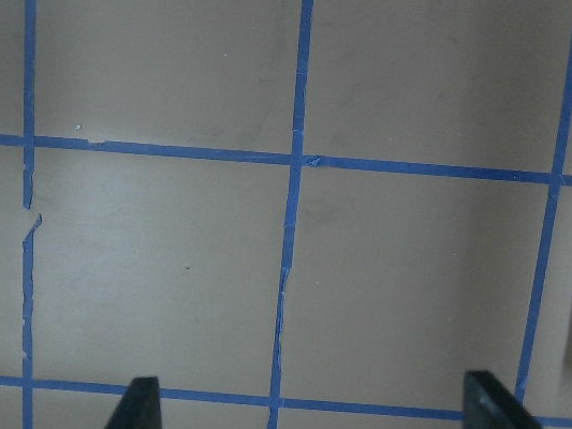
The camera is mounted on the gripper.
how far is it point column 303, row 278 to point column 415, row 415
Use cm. 18.0 centimeters
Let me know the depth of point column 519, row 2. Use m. 0.426 meters
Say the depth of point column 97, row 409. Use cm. 49.4 centimeters
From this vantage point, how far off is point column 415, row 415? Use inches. 19.6 inches
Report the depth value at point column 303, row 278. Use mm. 470 millimeters
